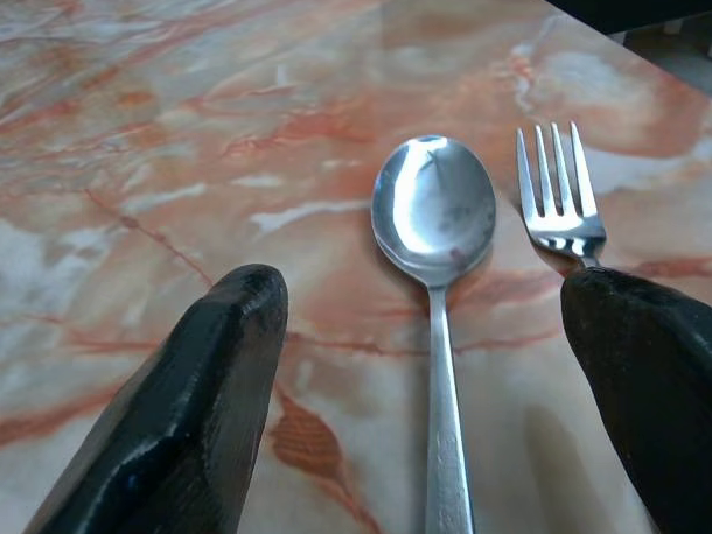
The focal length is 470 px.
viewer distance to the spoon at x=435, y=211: 154 mm
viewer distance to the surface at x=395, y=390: 129 mm
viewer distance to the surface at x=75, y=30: 420 mm
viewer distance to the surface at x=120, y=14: 435 mm
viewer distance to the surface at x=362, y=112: 237 mm
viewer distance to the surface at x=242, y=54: 318 mm
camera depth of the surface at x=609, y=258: 150 mm
